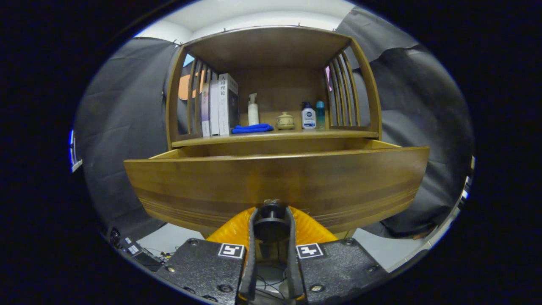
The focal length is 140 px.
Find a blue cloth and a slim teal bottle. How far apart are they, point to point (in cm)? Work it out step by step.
Blue cloth: pixel (260, 127), depth: about 47.1 cm
Slim teal bottle: pixel (320, 111), depth: about 55.0 cm
Offset across the image: about 27.5 cm
Depth offset = 55.0 - 47.1 = 7.9 cm
Total distance = sqrt(offset across the image^2 + depth offset^2) = sqrt(27.5^2 + 7.9^2) = 28.6 cm
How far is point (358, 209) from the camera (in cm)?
14.0
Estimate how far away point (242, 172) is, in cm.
13.1
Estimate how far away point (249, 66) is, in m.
0.506
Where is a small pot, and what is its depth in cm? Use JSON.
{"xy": [285, 120], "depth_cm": 52.7}
